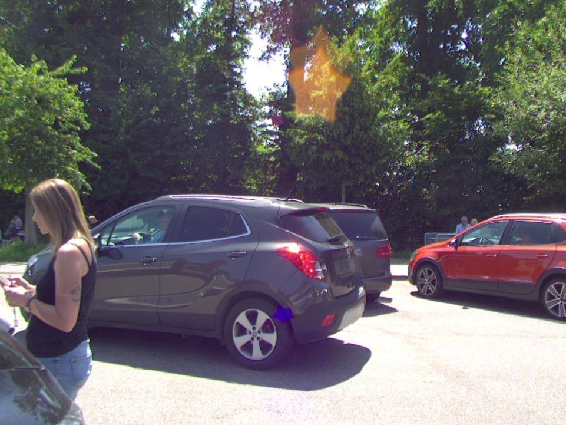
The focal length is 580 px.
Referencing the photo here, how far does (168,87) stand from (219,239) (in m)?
23.9

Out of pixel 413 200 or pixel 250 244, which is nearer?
pixel 250 244

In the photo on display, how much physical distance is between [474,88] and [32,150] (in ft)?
62.0

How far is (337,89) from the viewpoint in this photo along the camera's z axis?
19.0 meters

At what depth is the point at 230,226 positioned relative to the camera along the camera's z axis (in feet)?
19.3

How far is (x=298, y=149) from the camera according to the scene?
18.8 metres

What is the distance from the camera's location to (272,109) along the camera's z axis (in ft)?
93.4

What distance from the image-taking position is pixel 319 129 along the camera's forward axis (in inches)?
743

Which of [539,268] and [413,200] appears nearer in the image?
[539,268]

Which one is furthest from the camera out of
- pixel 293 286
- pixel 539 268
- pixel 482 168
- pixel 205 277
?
pixel 482 168

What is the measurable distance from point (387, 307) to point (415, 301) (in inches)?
33.9

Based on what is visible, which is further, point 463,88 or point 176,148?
point 176,148

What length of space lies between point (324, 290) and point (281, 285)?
41cm

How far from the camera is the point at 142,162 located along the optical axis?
26909 millimetres

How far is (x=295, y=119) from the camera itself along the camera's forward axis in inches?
704

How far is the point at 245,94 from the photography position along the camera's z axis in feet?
86.5

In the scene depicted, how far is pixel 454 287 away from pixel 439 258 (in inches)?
21.6

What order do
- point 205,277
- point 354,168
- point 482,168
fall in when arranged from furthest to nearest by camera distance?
point 482,168 → point 354,168 → point 205,277

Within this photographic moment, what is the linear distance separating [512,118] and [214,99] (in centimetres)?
1253

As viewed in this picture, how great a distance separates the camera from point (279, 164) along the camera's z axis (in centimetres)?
2764

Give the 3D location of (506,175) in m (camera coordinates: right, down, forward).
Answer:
(8.98, -1.43, 23.64)

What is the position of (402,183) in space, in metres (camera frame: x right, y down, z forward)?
(5.11, -1.20, 25.07)

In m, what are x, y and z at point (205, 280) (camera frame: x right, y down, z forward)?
(-0.77, 0.65, 5.79)
